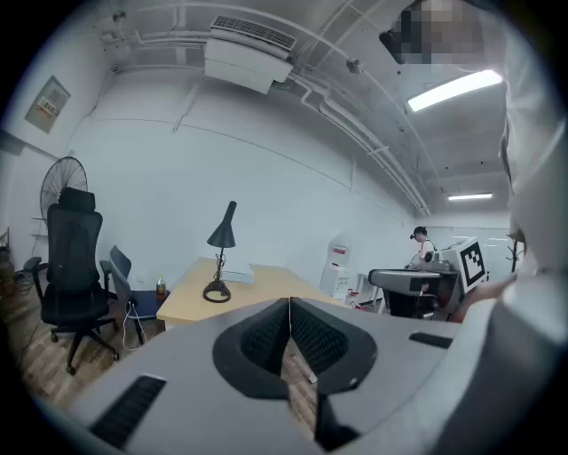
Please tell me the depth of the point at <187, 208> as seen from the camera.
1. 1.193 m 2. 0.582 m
1

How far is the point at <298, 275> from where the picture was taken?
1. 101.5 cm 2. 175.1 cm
2

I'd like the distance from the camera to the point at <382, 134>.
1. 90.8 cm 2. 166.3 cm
2

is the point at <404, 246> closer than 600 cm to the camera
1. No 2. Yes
2

